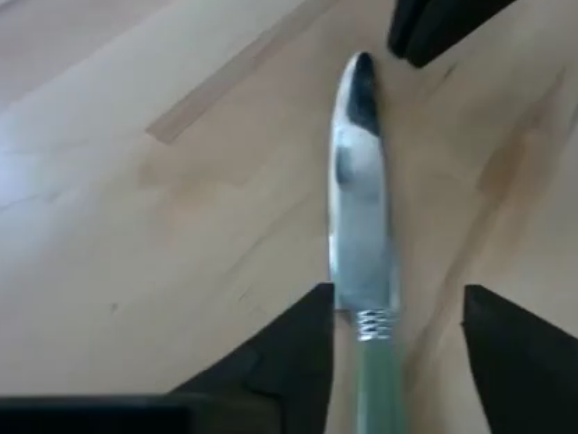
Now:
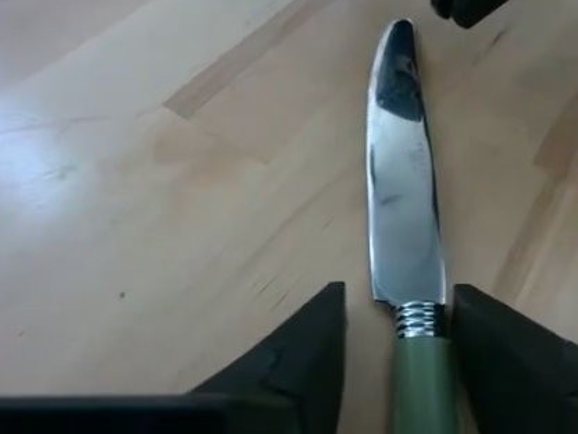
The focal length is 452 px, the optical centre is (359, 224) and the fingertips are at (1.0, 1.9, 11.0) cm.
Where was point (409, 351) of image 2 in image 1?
[365, 355]
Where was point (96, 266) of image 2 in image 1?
[86, 280]
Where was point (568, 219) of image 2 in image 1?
[502, 236]
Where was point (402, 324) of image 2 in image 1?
[358, 331]
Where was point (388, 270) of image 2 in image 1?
[349, 280]
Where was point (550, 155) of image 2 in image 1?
[490, 181]
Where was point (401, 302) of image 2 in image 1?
[358, 311]
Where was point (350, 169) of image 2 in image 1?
[316, 190]
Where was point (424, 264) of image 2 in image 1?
[379, 276]
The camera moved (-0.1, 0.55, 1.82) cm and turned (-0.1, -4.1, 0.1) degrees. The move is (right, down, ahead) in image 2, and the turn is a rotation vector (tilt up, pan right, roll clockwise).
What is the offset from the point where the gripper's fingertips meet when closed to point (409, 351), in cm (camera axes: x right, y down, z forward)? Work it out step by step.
Same point in image 1: (365, 355)
Lens distortion: small
Corrected for the turn = (365, 355) rotated by (0.1, 4.1, -0.1) degrees = (398, 355)
Shift in x = 398 - 409 = -11 px
Pixels from centre = 398 - 359 = 39 px
Depth = (focal length · move right - pixels from centre · move ahead) / shift = (452 · (-0.1) - 39 · 1.82) / (-11) = (-45.2 - 70.98) / (-11) = -116.18 / (-11) = 10.6 cm
Right of the camera = (x - centre x) · depth / focal length = (409 - 359) · 10.6 / 452 = 1.2 cm
Down from the camera = (y - centre y) · depth / focal length = (351 - 224) · 10.6 / 452 = 3.0 cm
Offset = (right, down, depth) - fingertips = (1.2, 3.0, 10.6) - (1.0, 1.9, 11.0) = (0.2, 1.1, -0.4) cm
Between the fingers? yes
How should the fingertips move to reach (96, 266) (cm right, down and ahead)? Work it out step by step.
Same point in image 1: (86, 280)
Lens distortion: small
Corrected for the turn = (86, 280) rotated by (0.1, 4.1, -0.1) degrees = (129, 277)
Shift in x = 129 - 96 = 33 px
Pixels from centre = 129 - 359 = -230 px
Depth = (focal length · move right - pixels from centre · move ahead) / shift = (452 · (-0.1) - (-230) · 1.82) / 33 = (-45.2 - (-418.6)) / 33 = 373.4 / 33 = 11.3 cm
Right of the camera = (x - centre x) · depth / focal length = (96 - 359) · 11.3 / 452 = -6.6 cm
Down from the camera = (y - centre y) · depth / focal length = (266 - 224) · 11.3 / 452 = 1.1 cm
Offset = (right, down, depth) - fingertips = (-6.6, 1.1, 11.3) - (1.0, 1.9, 11.0) = (-7.6, -0.8, 0.3) cm
Between the fingers? no
